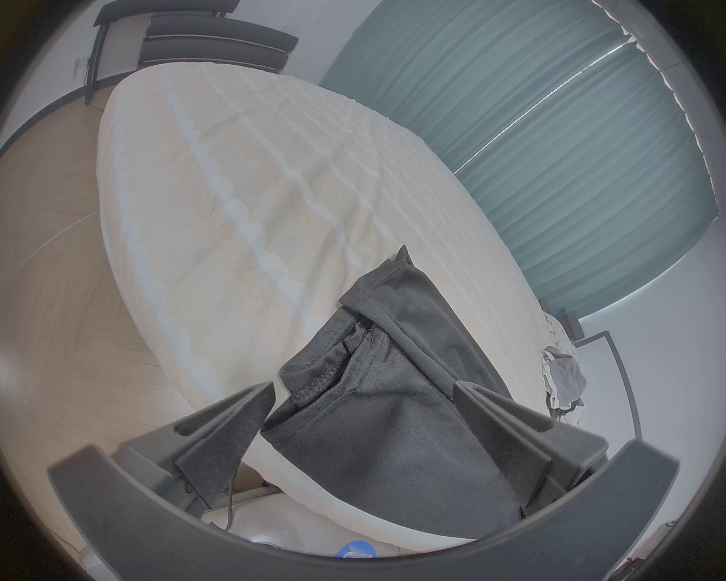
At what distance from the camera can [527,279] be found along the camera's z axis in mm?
1380

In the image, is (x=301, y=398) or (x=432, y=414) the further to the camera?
(x=432, y=414)

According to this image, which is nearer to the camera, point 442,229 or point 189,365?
point 189,365

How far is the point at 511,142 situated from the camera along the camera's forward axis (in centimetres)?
96.9

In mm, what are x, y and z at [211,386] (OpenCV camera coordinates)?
(-77, 49, 79)

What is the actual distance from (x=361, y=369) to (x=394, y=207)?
23.9cm

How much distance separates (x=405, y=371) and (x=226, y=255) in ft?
0.482

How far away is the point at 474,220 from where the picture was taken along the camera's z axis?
26.64 inches

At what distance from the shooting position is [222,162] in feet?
0.431

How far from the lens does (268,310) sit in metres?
0.114

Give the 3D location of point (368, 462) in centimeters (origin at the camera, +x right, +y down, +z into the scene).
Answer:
(0.3, 10.5, 9.6)

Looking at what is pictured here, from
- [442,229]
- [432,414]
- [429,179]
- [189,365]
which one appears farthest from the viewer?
[429,179]

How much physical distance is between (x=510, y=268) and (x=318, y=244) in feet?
3.061

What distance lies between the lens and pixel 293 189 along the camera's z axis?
16.9cm

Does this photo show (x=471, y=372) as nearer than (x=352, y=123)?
Yes

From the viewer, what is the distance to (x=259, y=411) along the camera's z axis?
0.075 m

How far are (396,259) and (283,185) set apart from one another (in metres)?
0.130

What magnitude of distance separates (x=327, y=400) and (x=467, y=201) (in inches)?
39.55

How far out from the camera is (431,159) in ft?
2.618

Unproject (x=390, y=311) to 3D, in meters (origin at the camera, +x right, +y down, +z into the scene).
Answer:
(0.023, 0.017, 0.161)

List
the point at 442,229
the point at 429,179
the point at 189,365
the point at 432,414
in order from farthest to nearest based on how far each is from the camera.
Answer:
the point at 429,179
the point at 442,229
the point at 432,414
the point at 189,365

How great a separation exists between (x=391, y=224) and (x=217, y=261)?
0.205m

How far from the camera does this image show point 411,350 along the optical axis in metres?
0.145
